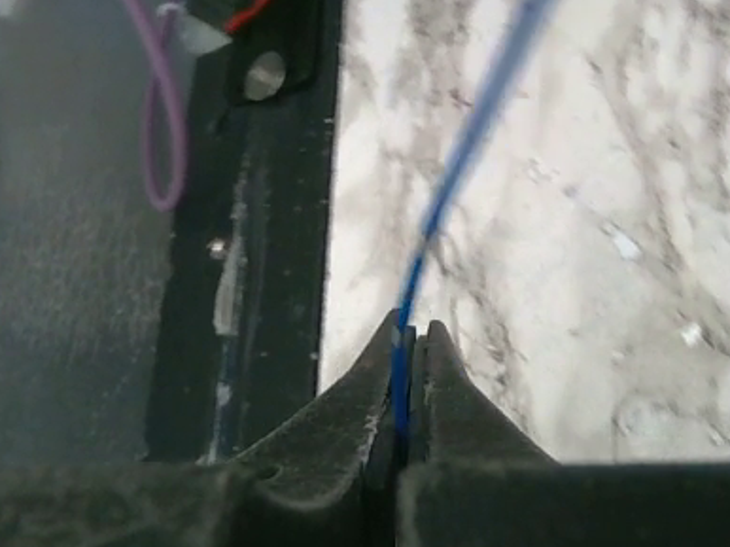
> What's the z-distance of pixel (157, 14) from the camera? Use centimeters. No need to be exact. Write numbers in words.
fifty-four centimetres
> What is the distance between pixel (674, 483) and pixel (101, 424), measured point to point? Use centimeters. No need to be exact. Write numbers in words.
forty-seven centimetres
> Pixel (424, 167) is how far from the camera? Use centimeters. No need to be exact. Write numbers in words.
thirty-four centimetres
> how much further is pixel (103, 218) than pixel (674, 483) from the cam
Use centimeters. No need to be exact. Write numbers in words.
forty-nine centimetres
